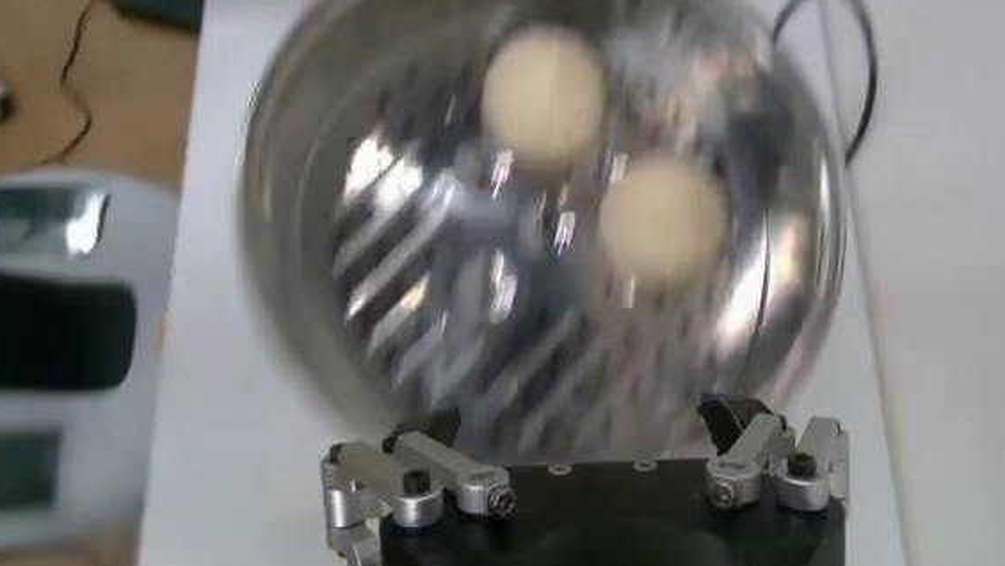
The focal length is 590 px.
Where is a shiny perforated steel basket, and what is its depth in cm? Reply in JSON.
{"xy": [445, 299], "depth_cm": 33.7}
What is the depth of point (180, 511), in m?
0.42
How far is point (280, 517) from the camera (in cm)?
42.8
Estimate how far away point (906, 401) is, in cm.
52.1
